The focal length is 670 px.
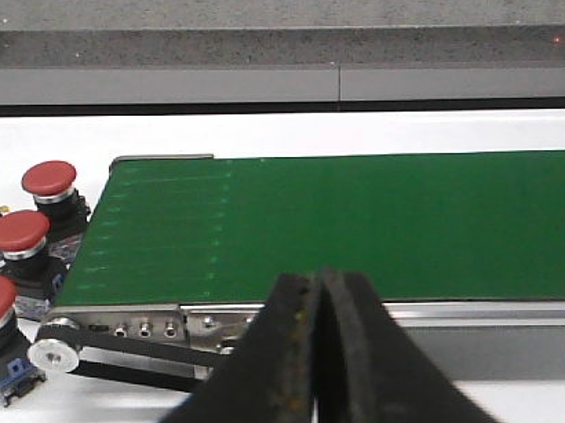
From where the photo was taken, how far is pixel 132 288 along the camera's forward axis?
0.416 m

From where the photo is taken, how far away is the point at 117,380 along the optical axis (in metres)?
0.410

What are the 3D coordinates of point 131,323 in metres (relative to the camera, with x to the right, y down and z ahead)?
(-0.087, 0.064, 0.404)

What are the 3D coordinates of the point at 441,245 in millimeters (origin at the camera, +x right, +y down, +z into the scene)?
(101, 22, 426)

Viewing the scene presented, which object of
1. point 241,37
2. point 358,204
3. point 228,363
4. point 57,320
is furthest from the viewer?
point 241,37

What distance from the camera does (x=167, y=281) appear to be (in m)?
0.418

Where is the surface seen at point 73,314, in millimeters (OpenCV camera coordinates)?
(-119, 59, 403)

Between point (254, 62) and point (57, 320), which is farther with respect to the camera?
point (254, 62)

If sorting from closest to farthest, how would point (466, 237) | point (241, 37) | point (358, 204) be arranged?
point (466, 237) → point (358, 204) → point (241, 37)

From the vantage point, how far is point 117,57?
67.3 centimetres

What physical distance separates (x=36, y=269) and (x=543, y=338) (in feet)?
1.127

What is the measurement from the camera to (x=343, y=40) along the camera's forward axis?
64.3 centimetres

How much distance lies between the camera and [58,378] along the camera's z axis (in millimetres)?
456

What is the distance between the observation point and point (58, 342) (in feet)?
1.268

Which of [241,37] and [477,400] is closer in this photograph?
[477,400]

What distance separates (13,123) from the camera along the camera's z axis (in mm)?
711

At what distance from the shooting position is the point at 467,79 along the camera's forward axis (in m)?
0.666

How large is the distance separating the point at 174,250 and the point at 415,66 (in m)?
0.342

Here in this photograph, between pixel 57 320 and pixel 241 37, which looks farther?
pixel 241 37

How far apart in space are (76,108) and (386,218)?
409mm

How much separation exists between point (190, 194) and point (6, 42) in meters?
0.313

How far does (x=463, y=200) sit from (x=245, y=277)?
0.159 m

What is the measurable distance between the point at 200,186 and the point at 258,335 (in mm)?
403
